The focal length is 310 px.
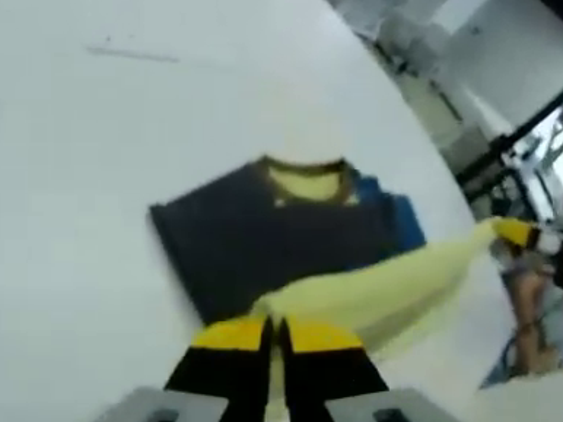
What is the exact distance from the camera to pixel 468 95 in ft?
5.94

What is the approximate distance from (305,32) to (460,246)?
0.61m

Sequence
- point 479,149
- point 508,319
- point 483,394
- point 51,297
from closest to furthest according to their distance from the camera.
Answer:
point 51,297
point 483,394
point 508,319
point 479,149

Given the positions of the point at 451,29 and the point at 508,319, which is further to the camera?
the point at 451,29

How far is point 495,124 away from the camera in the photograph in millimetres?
1770

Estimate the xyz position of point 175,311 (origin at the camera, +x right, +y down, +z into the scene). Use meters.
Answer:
(-0.080, 0.078, 0.219)

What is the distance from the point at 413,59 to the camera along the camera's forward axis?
2948 millimetres

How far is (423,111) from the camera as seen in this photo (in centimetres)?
323.8

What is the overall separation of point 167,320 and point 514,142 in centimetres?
91.2

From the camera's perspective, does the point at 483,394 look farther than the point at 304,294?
Yes

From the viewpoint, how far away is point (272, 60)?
48.5 centimetres

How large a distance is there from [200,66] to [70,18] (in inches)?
8.41

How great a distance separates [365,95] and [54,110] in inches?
22.58

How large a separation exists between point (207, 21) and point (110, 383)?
0.53 meters

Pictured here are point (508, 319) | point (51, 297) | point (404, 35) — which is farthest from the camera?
point (404, 35)

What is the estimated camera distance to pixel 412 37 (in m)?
2.85

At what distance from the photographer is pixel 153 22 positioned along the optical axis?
377 mm

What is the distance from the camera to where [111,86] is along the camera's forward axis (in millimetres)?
285

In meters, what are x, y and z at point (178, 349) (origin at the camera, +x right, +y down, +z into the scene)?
(-0.075, 0.104, 0.205)

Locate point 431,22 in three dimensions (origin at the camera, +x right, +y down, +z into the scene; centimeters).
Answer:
(182.0, -219.9, 289.1)

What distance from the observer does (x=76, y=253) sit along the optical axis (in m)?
0.20

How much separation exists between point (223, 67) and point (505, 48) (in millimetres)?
4769
